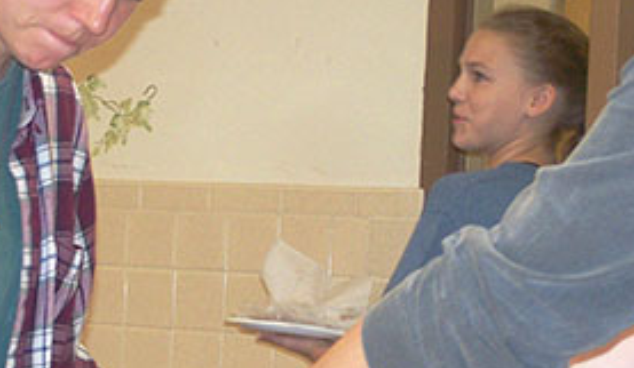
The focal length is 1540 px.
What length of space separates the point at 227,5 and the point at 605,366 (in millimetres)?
2919

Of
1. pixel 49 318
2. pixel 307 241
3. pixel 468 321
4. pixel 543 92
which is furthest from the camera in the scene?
pixel 307 241

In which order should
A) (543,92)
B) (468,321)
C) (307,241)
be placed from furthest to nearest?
(307,241)
(543,92)
(468,321)

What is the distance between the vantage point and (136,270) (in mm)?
4372

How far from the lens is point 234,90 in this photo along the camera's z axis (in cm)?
427

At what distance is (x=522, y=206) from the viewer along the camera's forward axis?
111cm

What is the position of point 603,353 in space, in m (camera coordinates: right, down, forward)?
(0.28, 0.17, 1.51)

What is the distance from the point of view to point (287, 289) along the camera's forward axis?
3684mm

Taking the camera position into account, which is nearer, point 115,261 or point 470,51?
point 470,51

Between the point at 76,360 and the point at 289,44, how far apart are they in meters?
2.30

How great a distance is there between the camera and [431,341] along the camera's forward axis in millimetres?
1125

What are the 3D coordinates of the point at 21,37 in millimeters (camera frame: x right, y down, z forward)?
(-342, -169, 1789)

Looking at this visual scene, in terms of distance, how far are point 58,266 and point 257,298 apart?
2271 millimetres

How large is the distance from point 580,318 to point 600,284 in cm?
3

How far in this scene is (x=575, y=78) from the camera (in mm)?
3487

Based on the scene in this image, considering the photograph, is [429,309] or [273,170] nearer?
[429,309]

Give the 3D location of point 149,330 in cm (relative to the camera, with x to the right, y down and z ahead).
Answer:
(-47, 41, 433)

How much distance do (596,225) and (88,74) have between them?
355 centimetres

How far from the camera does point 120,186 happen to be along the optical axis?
4.39 metres

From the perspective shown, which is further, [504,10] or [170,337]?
[170,337]

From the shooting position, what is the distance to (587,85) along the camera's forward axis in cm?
343

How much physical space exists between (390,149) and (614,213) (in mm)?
2997

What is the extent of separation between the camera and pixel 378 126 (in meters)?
4.05
